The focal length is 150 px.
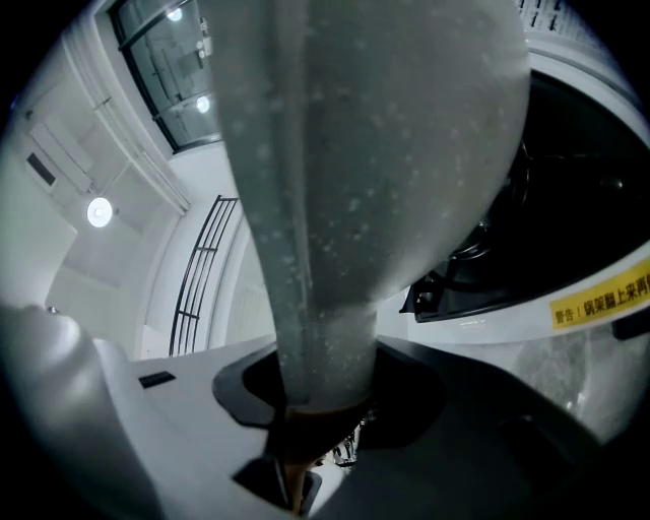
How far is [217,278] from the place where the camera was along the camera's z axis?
85.66 inches

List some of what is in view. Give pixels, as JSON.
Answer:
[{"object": "pan", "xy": [334, 202]}]

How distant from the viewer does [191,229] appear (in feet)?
9.47

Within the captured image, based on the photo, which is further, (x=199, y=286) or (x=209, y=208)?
(x=209, y=208)

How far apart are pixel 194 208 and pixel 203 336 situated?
320.8cm

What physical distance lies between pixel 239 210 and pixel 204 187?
142.9 cm

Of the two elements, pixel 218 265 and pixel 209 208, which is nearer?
pixel 218 265

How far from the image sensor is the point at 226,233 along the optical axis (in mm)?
2498

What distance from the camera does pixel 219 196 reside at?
317.7 cm

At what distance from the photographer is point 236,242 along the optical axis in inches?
99.00

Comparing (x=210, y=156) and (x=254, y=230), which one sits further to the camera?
(x=210, y=156)

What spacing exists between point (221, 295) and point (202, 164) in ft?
8.68

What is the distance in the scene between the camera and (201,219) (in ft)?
9.73

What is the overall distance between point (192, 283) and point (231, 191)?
2192mm

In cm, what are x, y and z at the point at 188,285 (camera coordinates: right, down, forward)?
(-271.2, 52.6, 237.0)

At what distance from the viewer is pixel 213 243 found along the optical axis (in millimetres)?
2713

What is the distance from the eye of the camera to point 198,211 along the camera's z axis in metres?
3.08

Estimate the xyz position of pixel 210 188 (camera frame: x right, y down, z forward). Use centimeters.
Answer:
(-275.9, -166.8, 293.0)
